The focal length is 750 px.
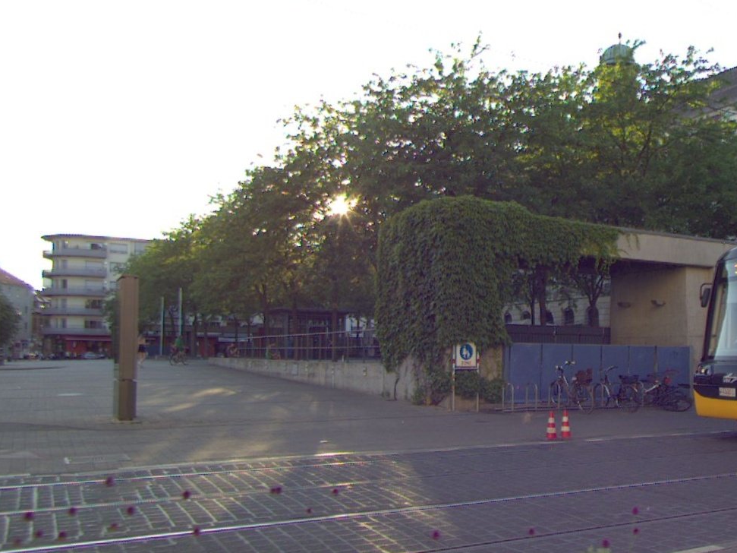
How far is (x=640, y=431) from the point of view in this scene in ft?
41.7

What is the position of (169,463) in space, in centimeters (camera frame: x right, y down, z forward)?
(-246, 226, 965)

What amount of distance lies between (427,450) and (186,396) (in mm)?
11102

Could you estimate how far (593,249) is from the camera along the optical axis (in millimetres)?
19959

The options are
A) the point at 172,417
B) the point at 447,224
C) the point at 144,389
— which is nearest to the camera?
the point at 172,417

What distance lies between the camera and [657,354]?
68.1 ft

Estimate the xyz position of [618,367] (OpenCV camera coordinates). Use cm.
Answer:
(699, 242, 2015)

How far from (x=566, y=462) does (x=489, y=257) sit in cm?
966

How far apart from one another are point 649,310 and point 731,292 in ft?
33.2

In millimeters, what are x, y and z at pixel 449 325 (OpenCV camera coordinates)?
(1964, 1132, 17912)

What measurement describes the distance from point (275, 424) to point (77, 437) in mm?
3428

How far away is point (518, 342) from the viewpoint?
18.9m

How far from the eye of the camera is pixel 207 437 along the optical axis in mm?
12653

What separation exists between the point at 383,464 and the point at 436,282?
926cm

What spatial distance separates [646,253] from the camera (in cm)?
2070

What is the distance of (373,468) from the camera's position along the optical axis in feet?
29.3

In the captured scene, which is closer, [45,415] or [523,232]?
[45,415]

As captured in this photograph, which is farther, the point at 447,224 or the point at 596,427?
the point at 447,224

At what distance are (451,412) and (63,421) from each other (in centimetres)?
792

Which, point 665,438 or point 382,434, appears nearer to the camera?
point 665,438

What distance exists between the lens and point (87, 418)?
15001 mm

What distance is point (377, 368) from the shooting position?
21.8 metres

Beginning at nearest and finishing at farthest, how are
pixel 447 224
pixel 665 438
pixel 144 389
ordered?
pixel 665 438, pixel 447 224, pixel 144 389
